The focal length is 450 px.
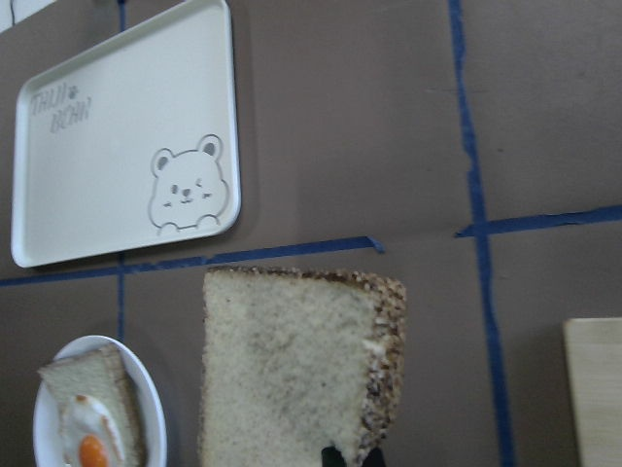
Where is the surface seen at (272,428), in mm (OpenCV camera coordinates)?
(-14, 71, 162)

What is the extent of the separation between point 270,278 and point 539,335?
0.23 m

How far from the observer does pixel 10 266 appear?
632 millimetres

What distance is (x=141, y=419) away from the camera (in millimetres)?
460

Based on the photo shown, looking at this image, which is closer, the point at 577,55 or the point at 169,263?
the point at 577,55

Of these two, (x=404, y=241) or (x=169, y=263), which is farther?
(x=169, y=263)

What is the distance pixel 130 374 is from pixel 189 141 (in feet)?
0.83

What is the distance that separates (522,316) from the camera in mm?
319

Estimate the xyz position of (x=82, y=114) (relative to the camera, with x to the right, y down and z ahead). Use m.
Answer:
(-0.305, -0.156, 0.596)

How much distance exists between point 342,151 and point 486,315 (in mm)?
183

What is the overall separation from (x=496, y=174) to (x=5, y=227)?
2.175 ft

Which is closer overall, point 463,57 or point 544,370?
point 544,370

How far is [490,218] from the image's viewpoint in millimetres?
338

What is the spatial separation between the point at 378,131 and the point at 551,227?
15.7 cm

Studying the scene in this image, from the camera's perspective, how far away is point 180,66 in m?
0.52

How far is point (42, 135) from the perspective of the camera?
2.081ft

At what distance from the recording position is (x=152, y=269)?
49.8 cm

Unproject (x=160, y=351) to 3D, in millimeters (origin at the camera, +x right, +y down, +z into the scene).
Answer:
(-160, 127, 476)

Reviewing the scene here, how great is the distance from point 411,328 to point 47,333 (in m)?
0.47

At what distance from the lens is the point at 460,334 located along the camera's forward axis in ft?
1.11

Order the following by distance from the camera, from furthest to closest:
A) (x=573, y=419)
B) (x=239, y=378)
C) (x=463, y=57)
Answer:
(x=463, y=57)
(x=573, y=419)
(x=239, y=378)

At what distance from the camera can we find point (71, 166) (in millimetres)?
591

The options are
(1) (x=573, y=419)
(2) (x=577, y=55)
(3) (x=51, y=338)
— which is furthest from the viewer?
(3) (x=51, y=338)
